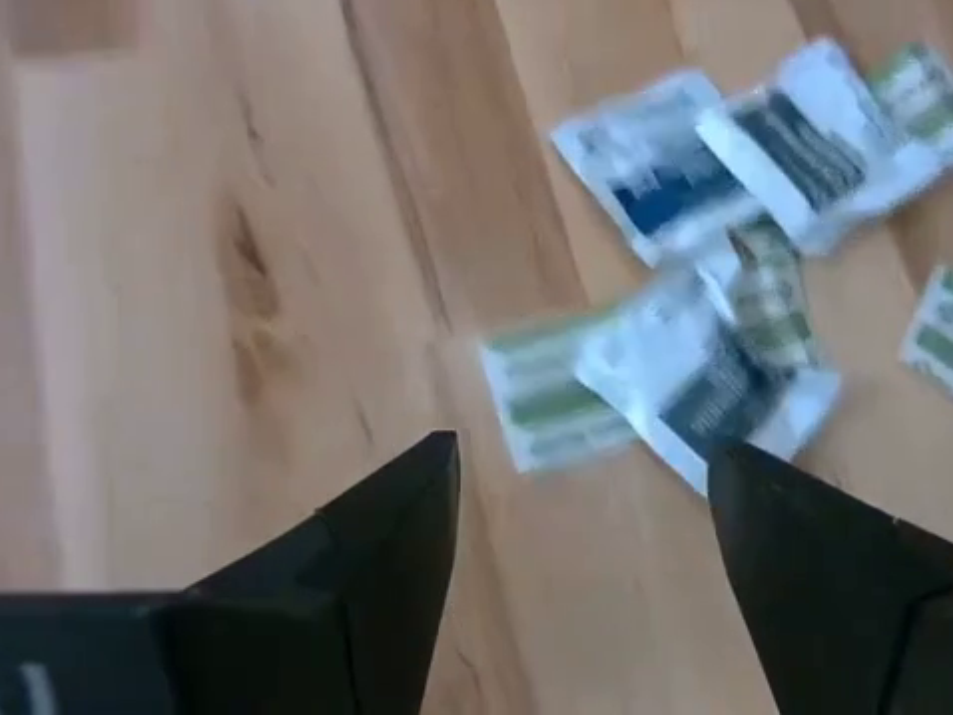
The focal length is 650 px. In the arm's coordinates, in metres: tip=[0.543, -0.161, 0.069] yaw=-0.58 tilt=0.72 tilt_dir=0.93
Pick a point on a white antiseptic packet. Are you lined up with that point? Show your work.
White antiseptic packet: at (656, 178)
Where the gripper would land if lowered straight down: (571, 512)
Gap right in the picture ~ 0.023 m
Gap up in the picture ~ 0.086 m
Picture right, in the arm's axes = (cos(yaw), sin(yaw)) = (cos(-0.58), sin(-0.58)) = (0.836, -0.548)
Picture up, in the arm's axes = (-sin(yaw), cos(yaw)) = (0.548, 0.836)
Move = gap right * picture right + gap up * picture up = 0.023 * (0.836, -0.548) + 0.086 * (0.548, 0.836) = (0.066, 0.059) m
Target = tip + move = (0.543, -0.161) + (0.066, 0.059) = (0.609, -0.102) m
Length of the move = sqrt(0.066**2 + 0.059**2) = 0.089 m
Lined up (within 0.02 m)? 0.089 >= 0.02, so no
